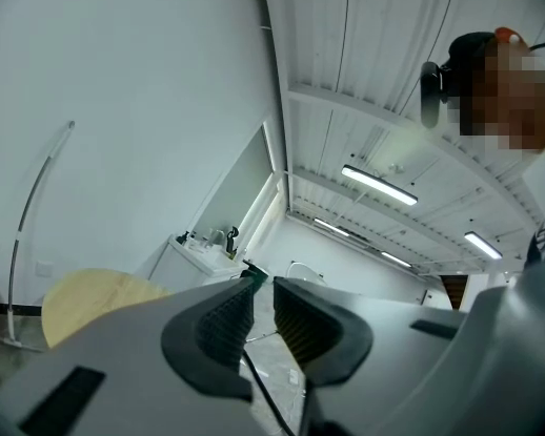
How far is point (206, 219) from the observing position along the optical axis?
160.0 cm

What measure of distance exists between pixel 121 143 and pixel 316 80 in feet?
5.419

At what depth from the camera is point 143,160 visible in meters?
0.630

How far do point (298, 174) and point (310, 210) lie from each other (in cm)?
149.5

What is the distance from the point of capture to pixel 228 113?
1.015m

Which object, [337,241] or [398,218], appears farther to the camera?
[337,241]

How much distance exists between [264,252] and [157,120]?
4.290m

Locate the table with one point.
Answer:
(98,296)

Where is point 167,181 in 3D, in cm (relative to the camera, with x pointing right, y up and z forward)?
(-64.8, 21.9, 84.4)

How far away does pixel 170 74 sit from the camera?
491mm

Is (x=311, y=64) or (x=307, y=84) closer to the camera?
(x=311, y=64)

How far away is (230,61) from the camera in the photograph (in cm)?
73.2

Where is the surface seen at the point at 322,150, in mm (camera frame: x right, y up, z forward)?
(748, 982, 2156)

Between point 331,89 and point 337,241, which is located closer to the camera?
point 331,89

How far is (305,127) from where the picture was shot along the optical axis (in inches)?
73.84

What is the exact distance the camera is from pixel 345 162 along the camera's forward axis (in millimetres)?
2142

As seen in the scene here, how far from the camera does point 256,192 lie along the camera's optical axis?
2593 millimetres

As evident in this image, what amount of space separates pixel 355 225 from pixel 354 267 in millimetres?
1332
